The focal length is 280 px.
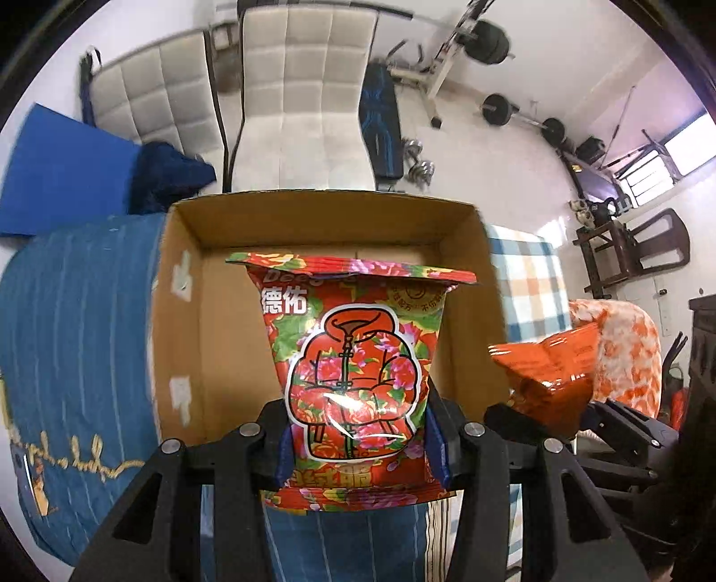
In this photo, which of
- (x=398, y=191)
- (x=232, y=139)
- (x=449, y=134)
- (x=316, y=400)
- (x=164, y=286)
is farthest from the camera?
(x=449, y=134)

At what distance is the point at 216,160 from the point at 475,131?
176.9 cm

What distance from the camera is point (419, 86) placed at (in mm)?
1557

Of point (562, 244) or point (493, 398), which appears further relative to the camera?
point (562, 244)

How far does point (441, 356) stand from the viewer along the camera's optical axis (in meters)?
0.35

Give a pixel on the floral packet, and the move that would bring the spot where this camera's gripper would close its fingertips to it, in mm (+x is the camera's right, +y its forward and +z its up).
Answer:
(358, 381), offset (0, -36, 7)

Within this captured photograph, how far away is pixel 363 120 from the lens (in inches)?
46.28

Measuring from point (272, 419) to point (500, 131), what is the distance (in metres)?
2.44

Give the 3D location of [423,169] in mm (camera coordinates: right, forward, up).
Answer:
(323, 1247, 673)

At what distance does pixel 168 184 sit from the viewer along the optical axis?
563 mm

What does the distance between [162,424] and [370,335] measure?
214mm

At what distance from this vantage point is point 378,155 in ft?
3.89

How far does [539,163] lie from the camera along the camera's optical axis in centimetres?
171.7

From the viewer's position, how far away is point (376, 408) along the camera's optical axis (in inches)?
3.64

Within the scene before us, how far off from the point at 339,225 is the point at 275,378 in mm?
194

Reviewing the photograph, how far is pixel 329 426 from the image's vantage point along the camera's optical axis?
8.9 centimetres

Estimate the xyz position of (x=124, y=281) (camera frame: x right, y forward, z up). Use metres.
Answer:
(-0.325, 0.275, 0.029)

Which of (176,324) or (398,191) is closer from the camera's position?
(176,324)

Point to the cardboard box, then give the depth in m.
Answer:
(179,314), 0.243 m
